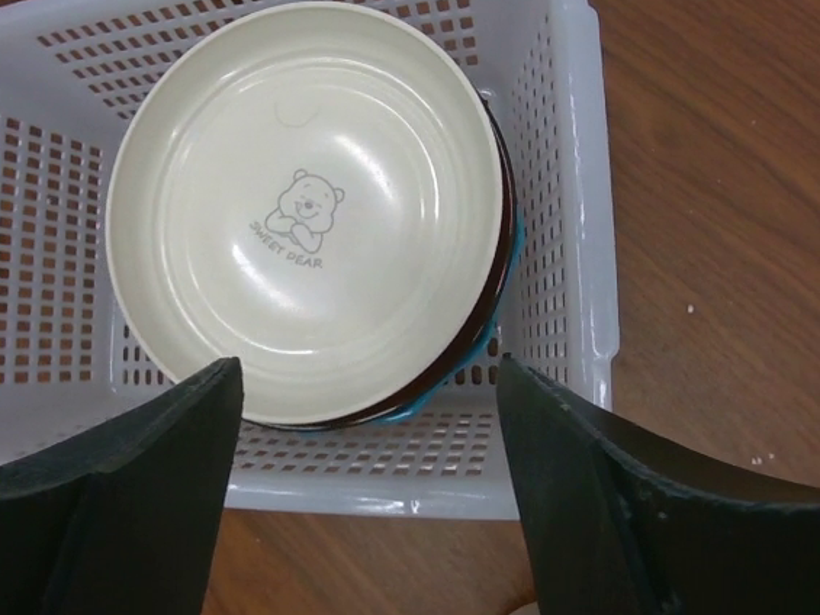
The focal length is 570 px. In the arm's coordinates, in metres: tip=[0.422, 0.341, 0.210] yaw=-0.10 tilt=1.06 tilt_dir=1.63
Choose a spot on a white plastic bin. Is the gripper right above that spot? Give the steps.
White plastic bin: at (31, 357)
Where the gripper would land: (432, 378)
Error right in the image ≈ -0.252 m
Error up in the image ≈ 0.013 m
Image right, in the arm's axes = (cos(yaw), sin(yaw)) = (cos(-0.10), sin(-0.10)) = (0.995, -0.100)
Image up, in the arm's axes = (-sin(yaw), cos(yaw)) = (0.100, 0.995)
Move = error right × image right + error up × image up = -0.252 × (0.995, -0.100) + 0.013 × (0.100, 0.995) = (-0.249, 0.038) m
New position = tip + move = (0.422, 0.341) + (-0.249, 0.038) = (0.173, 0.379) m
Distance to move = √((-0.249)² + 0.038²) = 0.252 m
Lined up (within 0.02 m)? 0.252 ≥ 0.02, so no
